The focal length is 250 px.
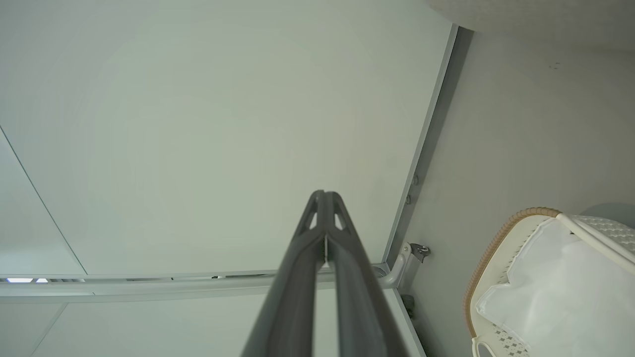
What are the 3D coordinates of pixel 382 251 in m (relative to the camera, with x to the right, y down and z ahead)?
(0.271, 0.306, 1.006)

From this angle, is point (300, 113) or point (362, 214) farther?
point (362, 214)

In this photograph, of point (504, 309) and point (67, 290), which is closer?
point (504, 309)

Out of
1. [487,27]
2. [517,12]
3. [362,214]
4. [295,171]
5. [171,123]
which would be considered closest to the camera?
[517,12]

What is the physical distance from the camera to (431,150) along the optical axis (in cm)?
82.5

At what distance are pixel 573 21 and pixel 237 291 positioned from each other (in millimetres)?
1022

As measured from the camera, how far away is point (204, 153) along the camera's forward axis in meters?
0.702

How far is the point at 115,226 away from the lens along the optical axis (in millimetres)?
789

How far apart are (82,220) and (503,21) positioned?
112.6 centimetres

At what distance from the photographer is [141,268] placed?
90.1cm

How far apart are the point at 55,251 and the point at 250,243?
65.7 centimetres

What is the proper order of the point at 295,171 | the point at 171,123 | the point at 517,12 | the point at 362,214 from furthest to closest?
the point at 362,214
the point at 295,171
the point at 171,123
the point at 517,12

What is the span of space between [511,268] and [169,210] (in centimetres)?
89.3

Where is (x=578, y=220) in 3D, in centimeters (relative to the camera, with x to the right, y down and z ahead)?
(31.9, 5.3, 28.4)

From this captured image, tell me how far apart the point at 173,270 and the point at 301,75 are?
0.858 meters

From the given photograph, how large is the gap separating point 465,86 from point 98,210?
115.9 cm

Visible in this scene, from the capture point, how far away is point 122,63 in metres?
0.564

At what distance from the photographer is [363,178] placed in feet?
2.657

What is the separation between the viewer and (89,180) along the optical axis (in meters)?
0.694

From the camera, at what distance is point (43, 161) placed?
0.644m

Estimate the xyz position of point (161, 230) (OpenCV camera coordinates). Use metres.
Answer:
(-0.523, 0.181, 0.819)

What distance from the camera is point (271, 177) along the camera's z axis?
2.526ft

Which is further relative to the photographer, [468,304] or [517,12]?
[468,304]
